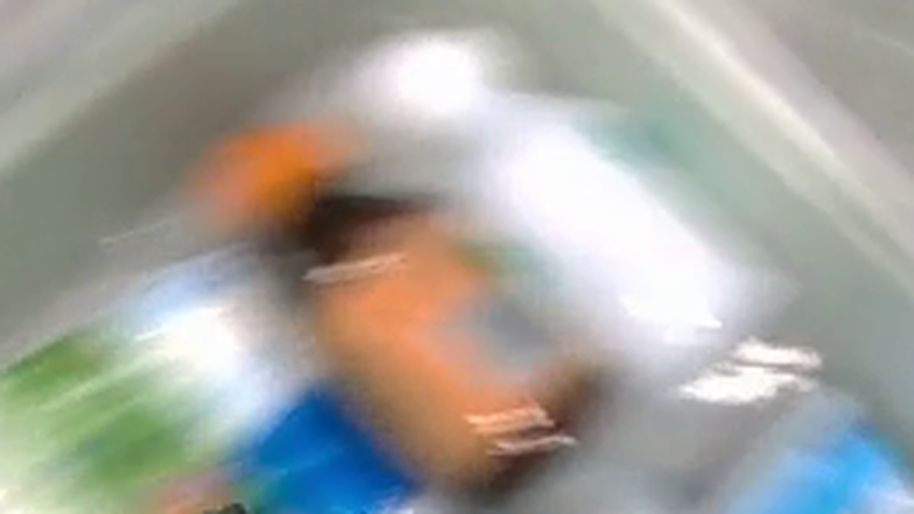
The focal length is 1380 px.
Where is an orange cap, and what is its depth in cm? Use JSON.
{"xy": [264, 176], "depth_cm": 30.6}
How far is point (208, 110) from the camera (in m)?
0.316
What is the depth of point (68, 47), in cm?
26.4
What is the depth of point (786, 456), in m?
0.324
